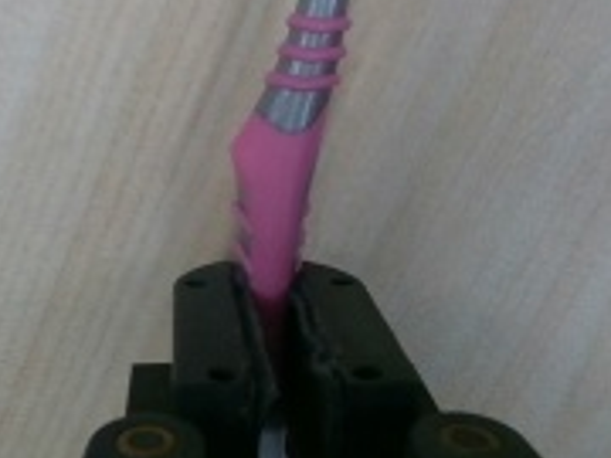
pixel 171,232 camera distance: 110 mm
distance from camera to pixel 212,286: 91 mm
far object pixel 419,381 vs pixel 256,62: Pixel 256,62
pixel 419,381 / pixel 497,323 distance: 48 mm
